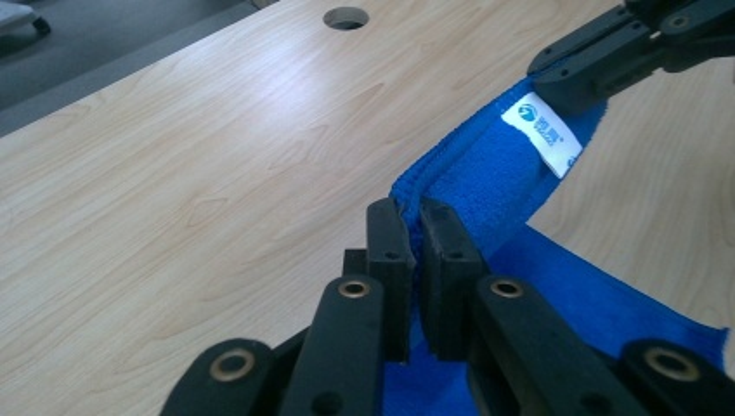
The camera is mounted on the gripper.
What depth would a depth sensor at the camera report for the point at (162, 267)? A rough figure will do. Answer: I'd estimate 23 cm.
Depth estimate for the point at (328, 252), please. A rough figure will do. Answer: About 24 cm.
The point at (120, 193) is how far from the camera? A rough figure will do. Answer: Approximately 27 cm.
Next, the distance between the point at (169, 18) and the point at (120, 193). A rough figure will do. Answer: I get 158 cm.
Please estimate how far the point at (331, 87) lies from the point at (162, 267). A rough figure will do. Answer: Best guess: 20 cm.
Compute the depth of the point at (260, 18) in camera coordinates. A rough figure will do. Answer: It's 40 cm away.
